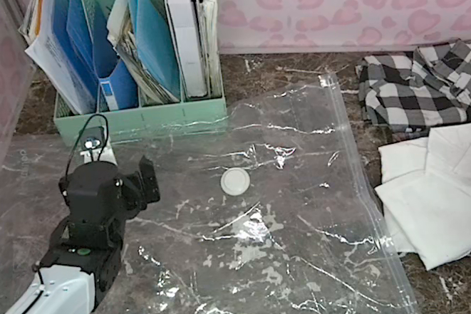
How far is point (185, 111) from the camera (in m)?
1.04
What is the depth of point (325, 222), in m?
0.97
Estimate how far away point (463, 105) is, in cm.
109.4
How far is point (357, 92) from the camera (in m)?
1.15
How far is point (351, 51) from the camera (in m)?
1.24
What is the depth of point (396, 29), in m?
1.24
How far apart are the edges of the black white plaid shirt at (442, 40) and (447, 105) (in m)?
0.17
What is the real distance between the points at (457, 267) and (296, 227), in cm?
28.1
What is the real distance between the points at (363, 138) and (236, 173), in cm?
26.8
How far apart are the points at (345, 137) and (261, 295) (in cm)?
35.7
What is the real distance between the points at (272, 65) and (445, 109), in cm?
38.5
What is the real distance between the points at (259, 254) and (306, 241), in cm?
8.6
